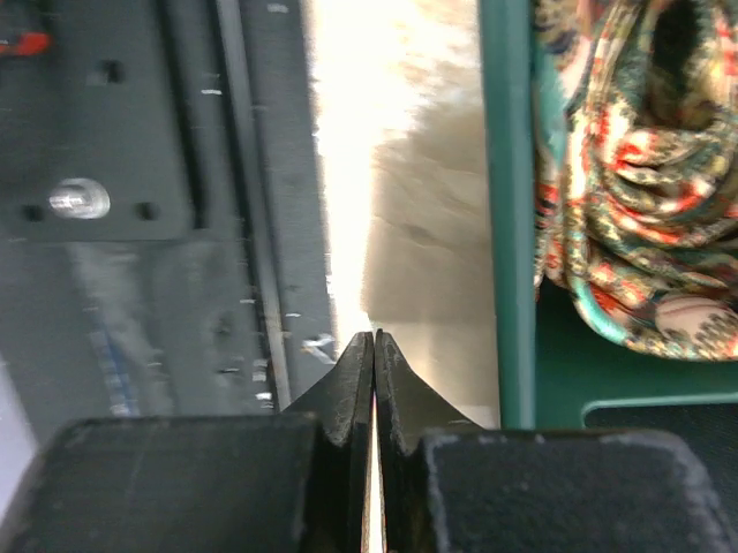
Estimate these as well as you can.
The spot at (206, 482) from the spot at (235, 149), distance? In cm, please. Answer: Roughly 13.0 centimetres in a straight line.
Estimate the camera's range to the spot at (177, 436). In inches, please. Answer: The camera is 1.3 inches from the spot at (177, 436).
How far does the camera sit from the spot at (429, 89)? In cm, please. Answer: Close to 13.0 centimetres.
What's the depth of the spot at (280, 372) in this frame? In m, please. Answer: About 0.174 metres from the camera.
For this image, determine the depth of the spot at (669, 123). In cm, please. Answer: Looks like 12.7 centimetres.
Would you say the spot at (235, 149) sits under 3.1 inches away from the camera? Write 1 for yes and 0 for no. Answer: 0
